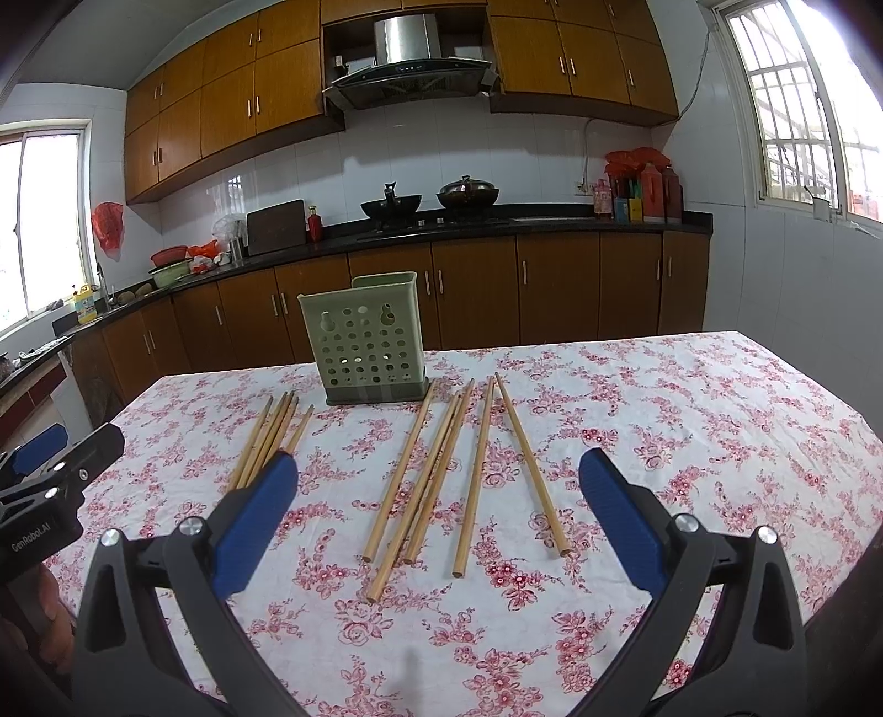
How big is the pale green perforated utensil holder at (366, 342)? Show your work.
True size: about 15.5 cm
Edge pixels: (356, 277), (370, 403)
Size in the image = sqrt((370 - 356)^2 + (403 - 277)^2) = 127 px
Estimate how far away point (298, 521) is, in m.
0.24
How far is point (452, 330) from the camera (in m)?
1.57
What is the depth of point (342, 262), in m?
1.44
